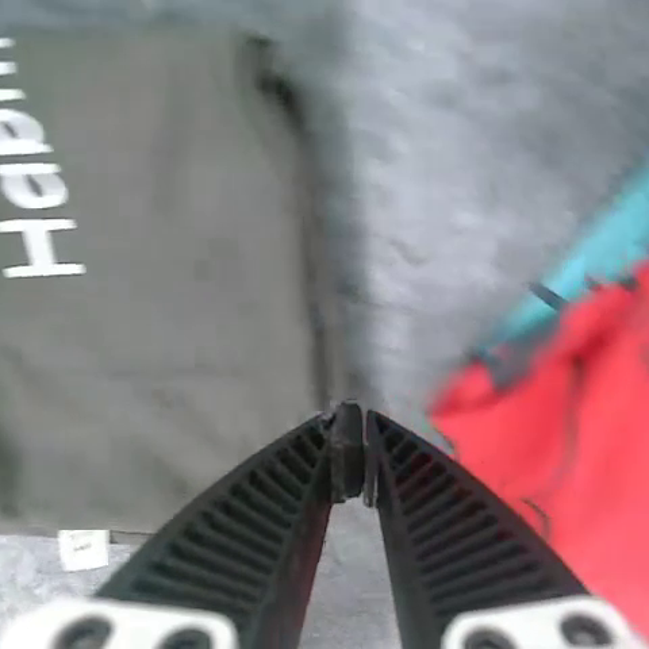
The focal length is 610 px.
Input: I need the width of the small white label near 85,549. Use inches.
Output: I'd put it at 0.9 inches.
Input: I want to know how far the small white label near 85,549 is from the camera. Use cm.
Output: Somewhere near 25.4 centimetres.
